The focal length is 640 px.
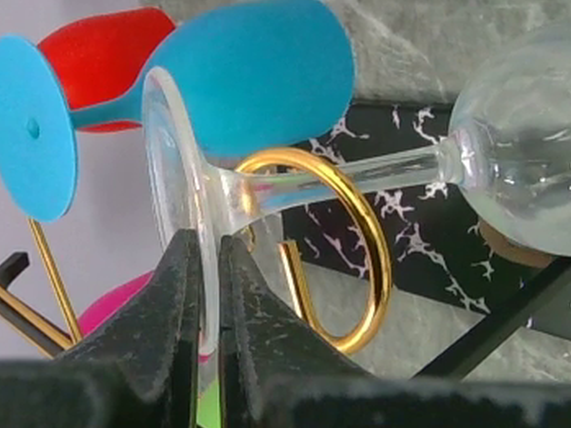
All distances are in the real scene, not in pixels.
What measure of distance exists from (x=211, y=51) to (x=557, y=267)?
20.8cm

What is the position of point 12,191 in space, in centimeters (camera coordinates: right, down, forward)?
(-11.7, -0.9, 26.4)

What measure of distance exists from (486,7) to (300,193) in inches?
11.47

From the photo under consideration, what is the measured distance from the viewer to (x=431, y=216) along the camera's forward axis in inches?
17.75

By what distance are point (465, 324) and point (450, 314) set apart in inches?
0.48

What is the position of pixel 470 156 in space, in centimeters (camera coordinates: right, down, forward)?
(4.8, -1.6, 17.4)

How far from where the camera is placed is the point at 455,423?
3.4 cm

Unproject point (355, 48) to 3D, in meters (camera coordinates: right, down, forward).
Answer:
(0.051, -0.122, 0.472)

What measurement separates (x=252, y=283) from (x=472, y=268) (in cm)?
35.6

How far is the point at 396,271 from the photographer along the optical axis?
487mm

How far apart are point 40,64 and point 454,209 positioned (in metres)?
0.297

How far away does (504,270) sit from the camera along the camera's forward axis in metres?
0.426

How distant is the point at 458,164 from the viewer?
6.90 inches

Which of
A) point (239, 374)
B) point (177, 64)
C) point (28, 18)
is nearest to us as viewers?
point (239, 374)

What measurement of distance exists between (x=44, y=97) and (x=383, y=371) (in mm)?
407

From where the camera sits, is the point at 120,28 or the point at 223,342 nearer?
the point at 223,342

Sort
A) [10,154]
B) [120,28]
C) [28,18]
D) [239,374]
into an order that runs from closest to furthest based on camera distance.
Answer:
[239,374] → [10,154] → [120,28] → [28,18]

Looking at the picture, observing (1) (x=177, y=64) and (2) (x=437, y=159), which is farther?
(1) (x=177, y=64)

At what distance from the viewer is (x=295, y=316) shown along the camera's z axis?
9.8 cm

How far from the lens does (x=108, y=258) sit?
68.5 cm

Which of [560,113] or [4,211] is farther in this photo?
[4,211]

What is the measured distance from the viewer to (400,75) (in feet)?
1.488

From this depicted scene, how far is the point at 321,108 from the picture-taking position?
328 mm
